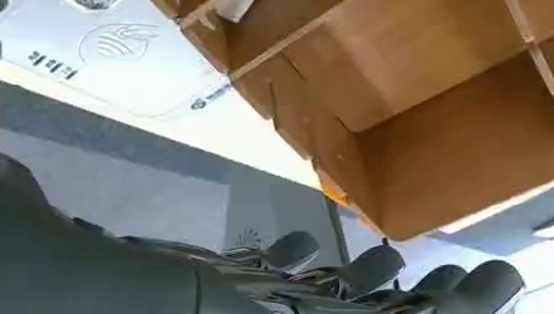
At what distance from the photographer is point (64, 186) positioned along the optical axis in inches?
73.11

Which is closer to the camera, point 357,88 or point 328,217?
point 357,88

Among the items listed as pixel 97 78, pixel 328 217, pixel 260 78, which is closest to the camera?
pixel 260 78

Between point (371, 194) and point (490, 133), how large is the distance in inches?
2.51

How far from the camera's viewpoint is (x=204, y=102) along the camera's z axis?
319 mm

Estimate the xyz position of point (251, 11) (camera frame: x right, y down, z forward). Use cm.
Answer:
(-0.9, -5.4, 20.4)

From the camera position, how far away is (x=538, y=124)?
0.742 feet

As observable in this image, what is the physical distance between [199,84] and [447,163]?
140 mm

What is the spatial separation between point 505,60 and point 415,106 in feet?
0.162

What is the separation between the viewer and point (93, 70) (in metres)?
0.278

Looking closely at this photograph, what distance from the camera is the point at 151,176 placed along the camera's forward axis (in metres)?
1.890

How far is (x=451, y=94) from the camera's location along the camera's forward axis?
0.846ft

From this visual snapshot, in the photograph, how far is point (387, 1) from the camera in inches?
8.84

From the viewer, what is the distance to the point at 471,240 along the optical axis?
3277 mm

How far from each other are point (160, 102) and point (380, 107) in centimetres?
12.2

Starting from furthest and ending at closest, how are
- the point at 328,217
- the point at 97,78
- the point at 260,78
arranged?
the point at 328,217, the point at 97,78, the point at 260,78

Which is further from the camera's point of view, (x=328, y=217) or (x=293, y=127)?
(x=328, y=217)

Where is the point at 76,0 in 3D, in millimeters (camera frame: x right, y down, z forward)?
(-82, -66, 240)

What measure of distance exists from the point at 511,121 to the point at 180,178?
1767mm

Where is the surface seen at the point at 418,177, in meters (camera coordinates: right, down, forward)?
(0.068, 0.010, 0.253)

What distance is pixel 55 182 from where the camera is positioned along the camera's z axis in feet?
6.003

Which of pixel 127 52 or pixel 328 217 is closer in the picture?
pixel 127 52

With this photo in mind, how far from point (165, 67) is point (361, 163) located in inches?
4.33
